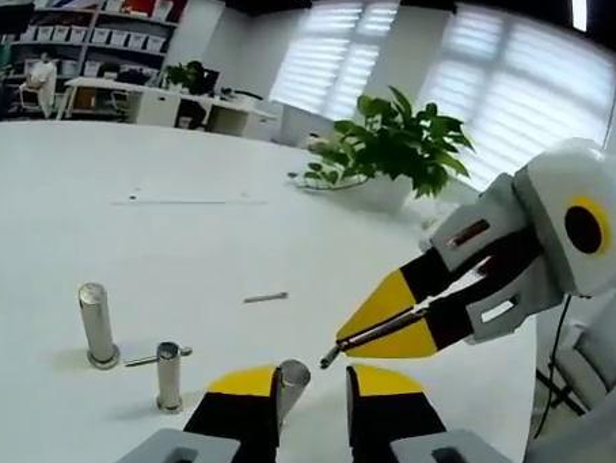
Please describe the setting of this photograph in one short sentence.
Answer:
The scene is an office-like room with shelves, desks and windows with blinds.
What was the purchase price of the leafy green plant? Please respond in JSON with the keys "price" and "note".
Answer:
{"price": null, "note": "The price cannot be determined from the photo."}
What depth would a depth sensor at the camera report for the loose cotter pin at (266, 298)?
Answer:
~30.2 cm.
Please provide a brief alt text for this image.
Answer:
Robot grippers handling small metal pins
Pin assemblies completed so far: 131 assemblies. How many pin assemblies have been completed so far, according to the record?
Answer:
131 assemblies
